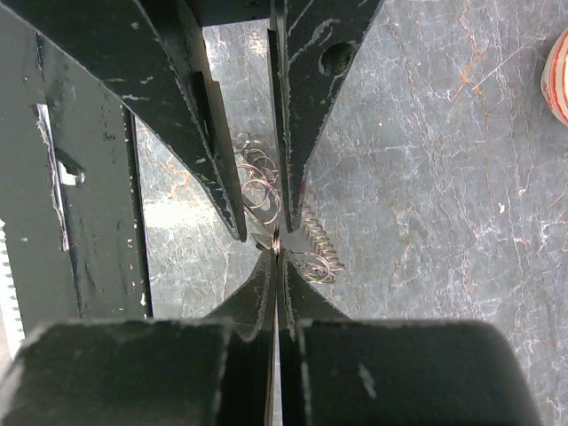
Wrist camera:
In the depth comparison of the spot at pixel x=193, y=218 and the spot at pixel x=547, y=333, the closer one is the spot at pixel x=193, y=218.
The estimated depth of the spot at pixel x=335, y=177 from the camera is 32.4 centimeters.
The camera sees the spot at pixel x=215, y=242 at a depth of 32.5 centimeters.
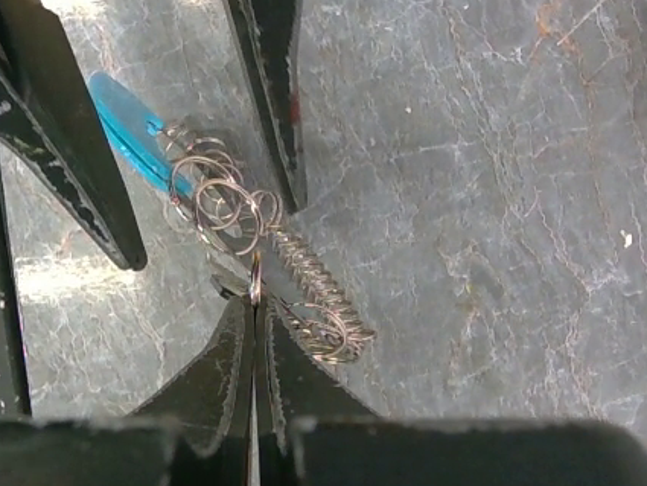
In the depth comparison of the spot at pixel x=458, y=115 and the spot at pixel x=277, y=375, the closer one is the spot at pixel x=277, y=375.
The estimated depth of the spot at pixel x=160, y=351 from the camera is 32.3 centimeters.
The camera sees the spot at pixel x=524, y=288 at a depth of 36.1 centimeters.
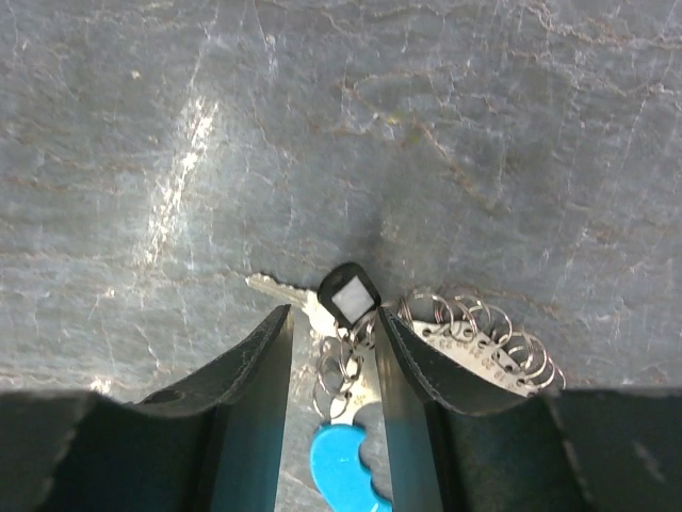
The estimated depth of the spot at pixel x=352, y=235 from the camera is 18.7 centimeters.
The camera sees the spot at pixel x=490, y=368 at a depth of 20.2 centimeters.
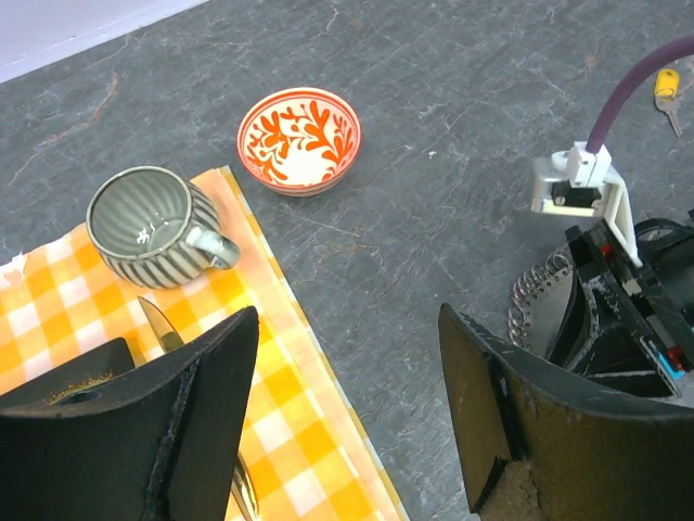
The estimated depth of the spot at pixel x=184, y=27 from the camera is 53.1 centimeters.
The camera sees the spot at pixel x=123, y=175 at a depth of 35.6 centimeters.
